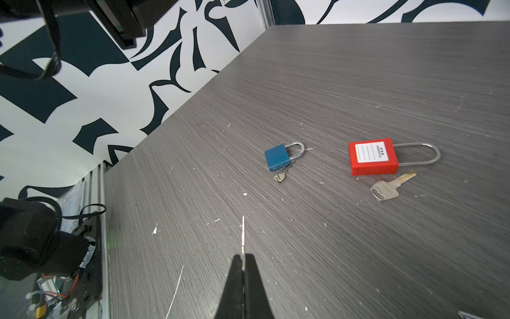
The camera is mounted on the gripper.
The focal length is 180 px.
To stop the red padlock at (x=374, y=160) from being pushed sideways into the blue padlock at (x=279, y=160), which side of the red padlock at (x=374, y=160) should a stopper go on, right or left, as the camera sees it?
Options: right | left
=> left
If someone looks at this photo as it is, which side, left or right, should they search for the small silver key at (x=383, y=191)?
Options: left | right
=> right
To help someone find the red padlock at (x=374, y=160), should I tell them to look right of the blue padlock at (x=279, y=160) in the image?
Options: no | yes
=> yes
